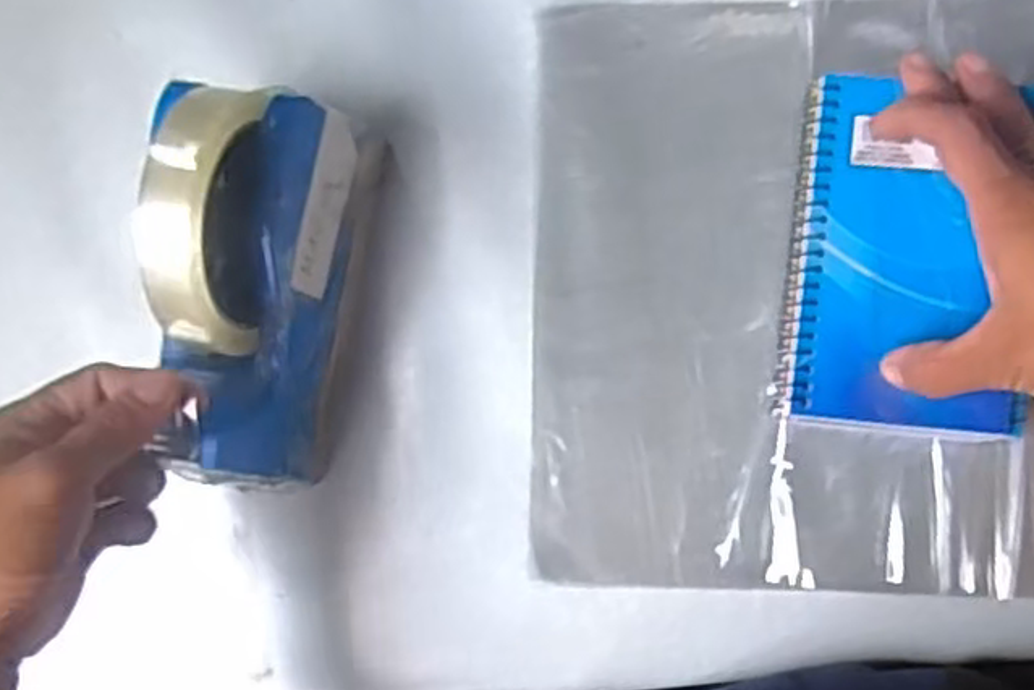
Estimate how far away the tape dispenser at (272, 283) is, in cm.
41.4
